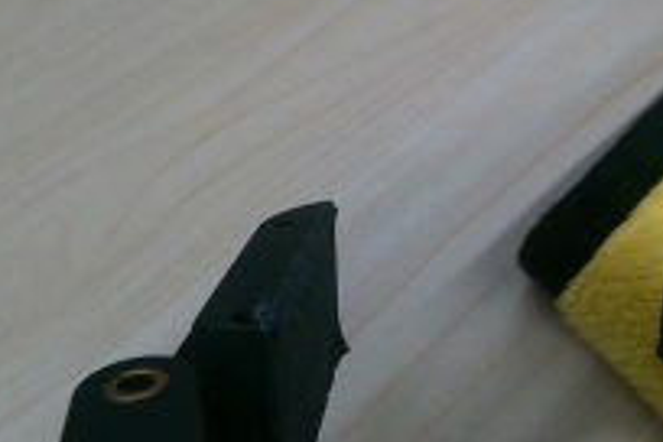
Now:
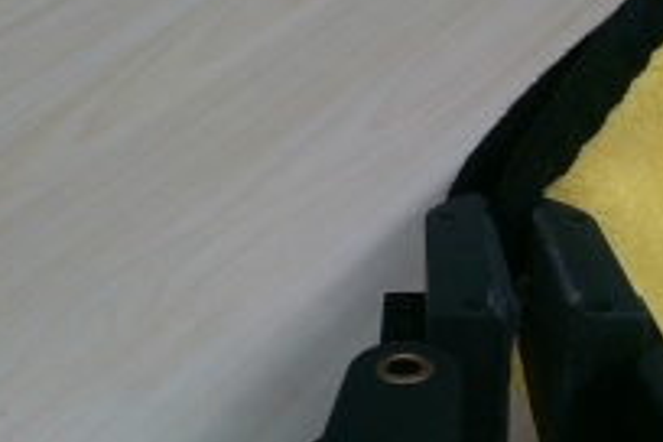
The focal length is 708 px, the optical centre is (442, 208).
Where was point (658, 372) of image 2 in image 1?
on the gripper
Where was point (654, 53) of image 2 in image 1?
moved
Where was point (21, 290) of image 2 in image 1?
out of view
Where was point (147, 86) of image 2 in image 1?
out of view
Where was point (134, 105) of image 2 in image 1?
out of view
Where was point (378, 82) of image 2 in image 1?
out of view
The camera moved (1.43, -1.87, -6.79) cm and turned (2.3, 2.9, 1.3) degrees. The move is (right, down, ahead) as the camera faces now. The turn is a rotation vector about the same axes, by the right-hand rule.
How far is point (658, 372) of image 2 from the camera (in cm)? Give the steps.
Match in image 1: it moves with the camera, so can't triangulate
Depth ~ 7.1 cm
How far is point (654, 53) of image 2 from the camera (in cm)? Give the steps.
Match in image 1: it moved, so can't triangulate
Depth ~ 13.5 cm
